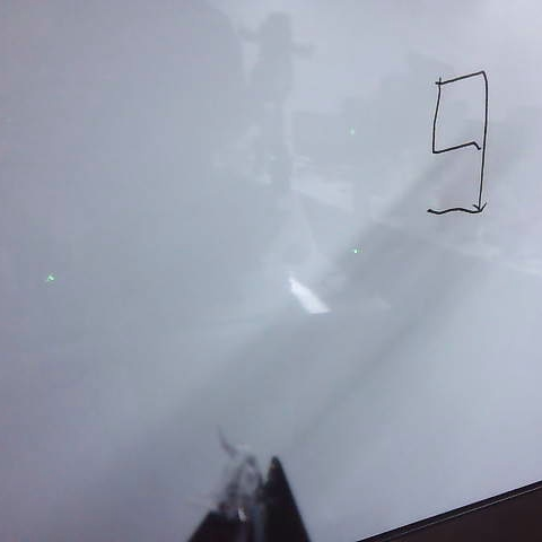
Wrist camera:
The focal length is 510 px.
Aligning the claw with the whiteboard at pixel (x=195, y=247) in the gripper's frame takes 85 millimeters left and 101 millimeters down.
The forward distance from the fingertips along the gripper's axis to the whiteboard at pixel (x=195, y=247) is 301 millimeters.
